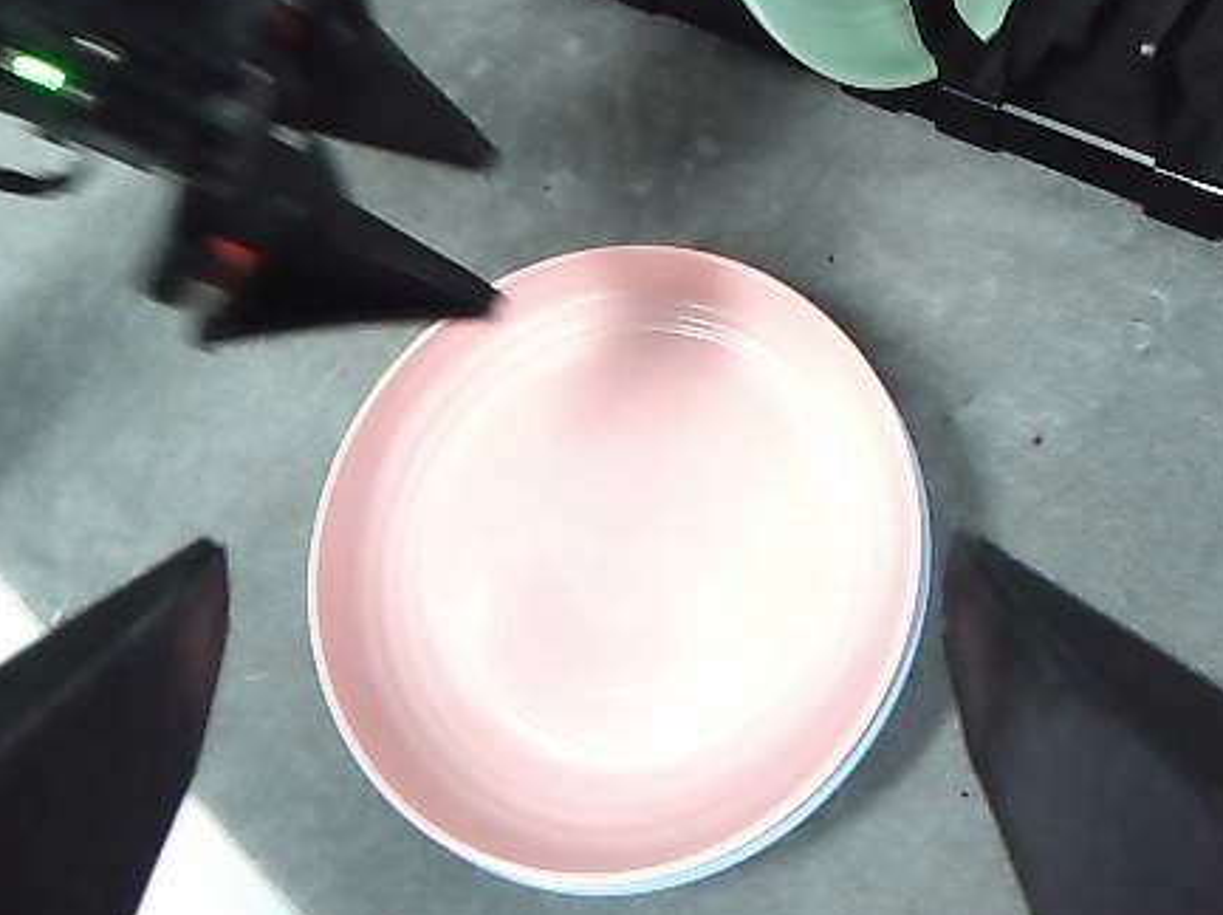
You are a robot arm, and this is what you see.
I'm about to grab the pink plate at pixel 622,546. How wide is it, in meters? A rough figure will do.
0.20 meters or so.
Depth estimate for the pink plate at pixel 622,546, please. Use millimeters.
It's about 415 millimeters away.
